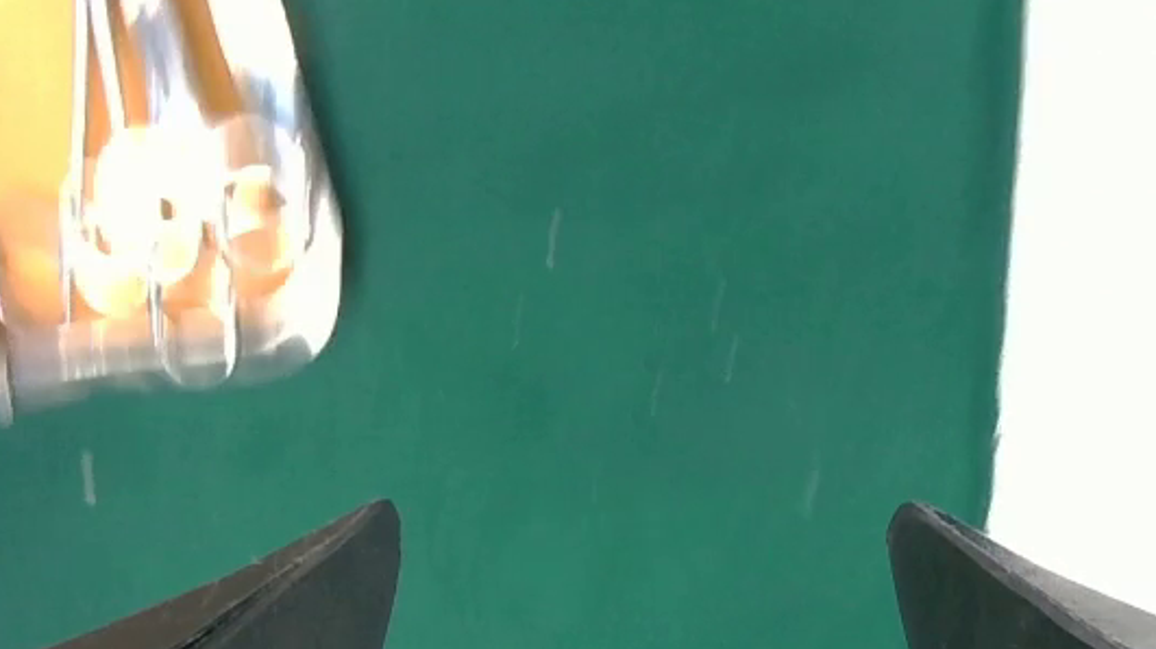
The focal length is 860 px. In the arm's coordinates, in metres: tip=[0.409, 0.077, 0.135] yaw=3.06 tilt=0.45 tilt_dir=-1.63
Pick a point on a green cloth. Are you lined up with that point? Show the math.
Green cloth: at (673, 140)
Spot straight below the gripper: (652, 316)
Offset right in the image ≈ 0.006 m
Offset up in the image ≈ 0.052 m
Image right, in the arm's axes = (cos(yaw), sin(yaw)) = (cos(3.06), sin(3.06)) = (-0.997, 0.082)
Image up, in the arm's axes = (-sin(yaw), cos(yaw)) = (-0.082, -0.997)
Move = offset right * image right + offset up * image up = 0.006 * (-0.997, 0.082) + 0.052 * (-0.082, -0.997) = (-0.010, -0.051) m
Target = tip + move = (0.409, 0.077) + (-0.010, -0.051) = (0.399, 0.026) m
Distance to move = sqrt((-0.010)^2 + (-0.051)^2) = 0.052 m
Lined up (within 0.02 m)? 0.052 >= 0.02, so no
